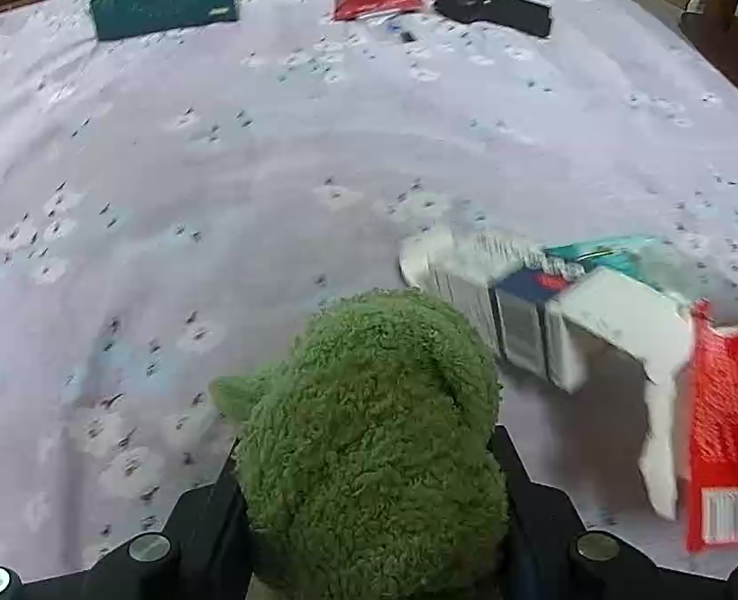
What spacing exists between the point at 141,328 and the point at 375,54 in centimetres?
29.8

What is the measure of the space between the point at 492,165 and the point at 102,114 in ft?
0.947

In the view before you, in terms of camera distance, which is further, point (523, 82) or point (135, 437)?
point (523, 82)

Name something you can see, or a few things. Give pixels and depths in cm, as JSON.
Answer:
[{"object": "lilac flowered tablecloth", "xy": [217, 168], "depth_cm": 32.5}]

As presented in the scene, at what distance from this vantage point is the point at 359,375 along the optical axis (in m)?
0.098

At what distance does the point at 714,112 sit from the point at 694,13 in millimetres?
2983

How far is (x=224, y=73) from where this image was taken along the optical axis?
0.405 meters

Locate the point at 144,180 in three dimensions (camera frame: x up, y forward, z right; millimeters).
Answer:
(74, 318, -139)

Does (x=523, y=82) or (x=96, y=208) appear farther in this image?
(x=523, y=82)

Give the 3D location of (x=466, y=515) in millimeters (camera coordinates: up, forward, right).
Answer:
(-35, 85, 16)

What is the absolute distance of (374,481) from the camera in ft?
0.287

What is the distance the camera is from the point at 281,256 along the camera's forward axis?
278mm

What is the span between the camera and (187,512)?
0.288 ft

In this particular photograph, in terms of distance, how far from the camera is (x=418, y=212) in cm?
30.0

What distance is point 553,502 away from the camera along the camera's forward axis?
0.293 ft

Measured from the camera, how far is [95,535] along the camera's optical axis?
0.184 metres

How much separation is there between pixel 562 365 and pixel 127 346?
189mm

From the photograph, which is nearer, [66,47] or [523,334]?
[523,334]
